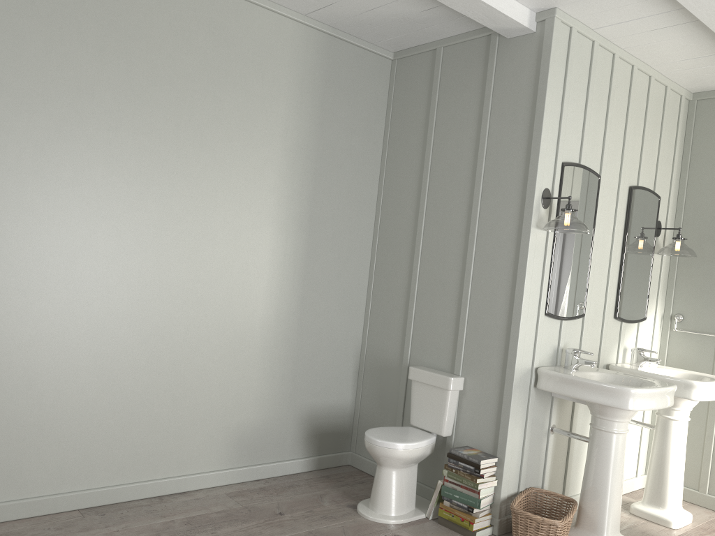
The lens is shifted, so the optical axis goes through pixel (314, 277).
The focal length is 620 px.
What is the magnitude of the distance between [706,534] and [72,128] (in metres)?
4.12

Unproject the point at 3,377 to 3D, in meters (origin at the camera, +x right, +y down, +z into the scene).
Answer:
(-1.41, 0.45, 2.80)

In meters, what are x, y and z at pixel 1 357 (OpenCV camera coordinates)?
(-1.41, 0.36, 2.78)

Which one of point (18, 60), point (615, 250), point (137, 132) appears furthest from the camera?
point (615, 250)

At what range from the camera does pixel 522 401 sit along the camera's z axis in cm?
332

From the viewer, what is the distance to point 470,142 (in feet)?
11.7

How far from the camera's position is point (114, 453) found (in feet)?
10.3

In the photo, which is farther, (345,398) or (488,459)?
(345,398)

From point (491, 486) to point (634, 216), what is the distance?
6.44 ft

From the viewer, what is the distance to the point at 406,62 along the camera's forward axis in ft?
13.2

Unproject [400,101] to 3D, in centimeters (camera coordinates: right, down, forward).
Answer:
(56, -115, 404)

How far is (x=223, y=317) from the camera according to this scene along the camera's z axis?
3478mm

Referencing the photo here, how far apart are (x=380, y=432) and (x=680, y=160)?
2884mm

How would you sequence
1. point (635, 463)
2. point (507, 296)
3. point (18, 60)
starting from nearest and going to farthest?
1. point (18, 60)
2. point (507, 296)
3. point (635, 463)

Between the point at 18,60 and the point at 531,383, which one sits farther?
the point at 531,383

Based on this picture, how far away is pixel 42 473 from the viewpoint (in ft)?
9.63

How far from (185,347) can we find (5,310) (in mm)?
924

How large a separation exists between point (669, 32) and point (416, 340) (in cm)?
220

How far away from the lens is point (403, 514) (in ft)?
11.0

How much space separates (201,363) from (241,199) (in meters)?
0.94

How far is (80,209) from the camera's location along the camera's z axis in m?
2.94

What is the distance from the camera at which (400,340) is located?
3.90 metres

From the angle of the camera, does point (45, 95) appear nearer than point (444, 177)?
Yes
